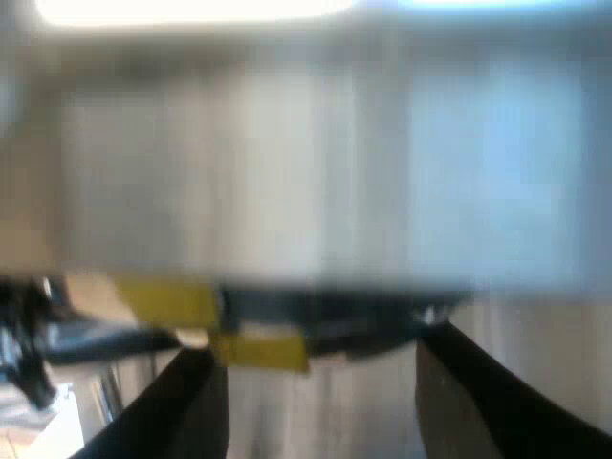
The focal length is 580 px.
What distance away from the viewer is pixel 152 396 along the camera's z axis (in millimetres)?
91

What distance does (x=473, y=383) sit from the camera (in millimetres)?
91

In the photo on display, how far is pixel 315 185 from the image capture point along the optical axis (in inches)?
3.15

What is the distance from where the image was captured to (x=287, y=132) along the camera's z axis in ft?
0.26

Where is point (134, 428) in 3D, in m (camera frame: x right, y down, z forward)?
(-0.025, 0.026, 0.082)

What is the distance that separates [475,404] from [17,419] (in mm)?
273

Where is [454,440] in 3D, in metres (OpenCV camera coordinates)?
(0.023, 0.033, 0.098)

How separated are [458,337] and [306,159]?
0.05 meters

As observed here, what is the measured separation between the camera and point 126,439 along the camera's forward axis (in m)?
0.08

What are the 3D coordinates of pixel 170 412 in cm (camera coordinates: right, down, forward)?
(-2.1, 2.6, 8.7)

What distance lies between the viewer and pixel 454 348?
4.08 inches

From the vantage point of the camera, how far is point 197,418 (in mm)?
95

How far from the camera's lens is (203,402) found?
0.10m

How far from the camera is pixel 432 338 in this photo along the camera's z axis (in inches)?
4.29

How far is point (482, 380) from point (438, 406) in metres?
0.02
